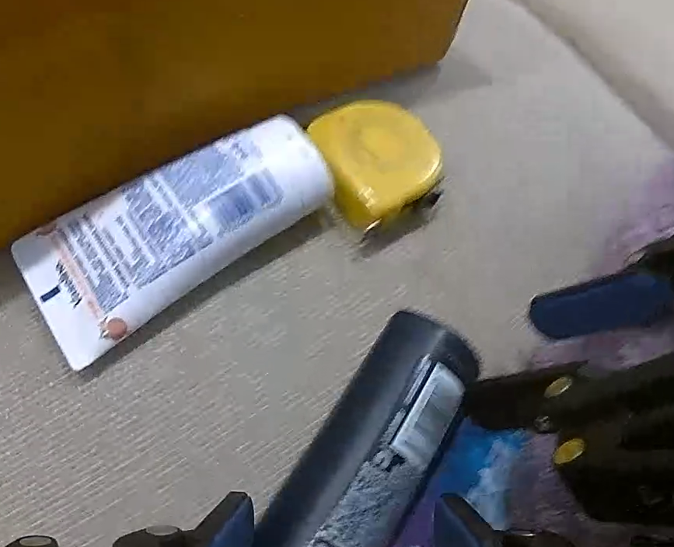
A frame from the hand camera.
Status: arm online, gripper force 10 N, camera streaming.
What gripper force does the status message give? The gripper force is given as 10 N.
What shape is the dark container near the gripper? It is a long cylinder.
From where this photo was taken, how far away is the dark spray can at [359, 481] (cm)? approx. 13.8 centimeters
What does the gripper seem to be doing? It seems to be picking up or putting down a dark container.
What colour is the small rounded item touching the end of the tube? Yellow
